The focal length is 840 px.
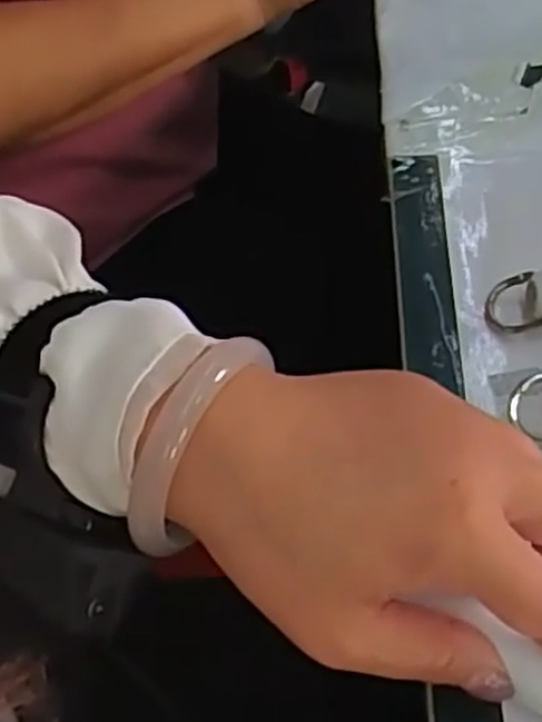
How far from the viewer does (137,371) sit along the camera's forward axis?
0.247 meters

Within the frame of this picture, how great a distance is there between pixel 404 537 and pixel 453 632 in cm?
4.6

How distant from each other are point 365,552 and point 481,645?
5.7 cm

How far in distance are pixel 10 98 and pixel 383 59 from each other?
0.697 feet

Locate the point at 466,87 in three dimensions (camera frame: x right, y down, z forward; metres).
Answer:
(0.110, -0.154, 0.454)

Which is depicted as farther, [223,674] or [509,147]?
[509,147]

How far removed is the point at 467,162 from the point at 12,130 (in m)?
0.241

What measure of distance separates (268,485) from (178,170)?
0.401m

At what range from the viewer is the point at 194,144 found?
594 mm

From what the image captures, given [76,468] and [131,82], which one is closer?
[76,468]

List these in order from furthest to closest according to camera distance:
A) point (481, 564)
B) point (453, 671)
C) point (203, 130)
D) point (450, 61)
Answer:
point (203, 130)
point (450, 61)
point (453, 671)
point (481, 564)

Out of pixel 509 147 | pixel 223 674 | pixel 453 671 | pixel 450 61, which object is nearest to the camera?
pixel 453 671

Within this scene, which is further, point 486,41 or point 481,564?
point 486,41

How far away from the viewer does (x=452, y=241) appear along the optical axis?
1.268ft

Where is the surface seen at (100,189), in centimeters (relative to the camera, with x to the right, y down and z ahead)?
(-10.9, -11.0, 54.2)

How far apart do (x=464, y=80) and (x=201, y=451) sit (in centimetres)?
31.4

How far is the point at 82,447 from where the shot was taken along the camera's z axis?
249mm

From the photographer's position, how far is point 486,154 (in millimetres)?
428

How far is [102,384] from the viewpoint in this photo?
0.812ft

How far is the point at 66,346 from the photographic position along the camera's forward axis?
0.261 metres

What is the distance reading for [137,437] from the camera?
24.2 centimetres

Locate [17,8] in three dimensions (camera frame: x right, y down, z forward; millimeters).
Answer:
(-131, -183, 433)

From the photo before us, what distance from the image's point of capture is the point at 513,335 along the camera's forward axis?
354mm
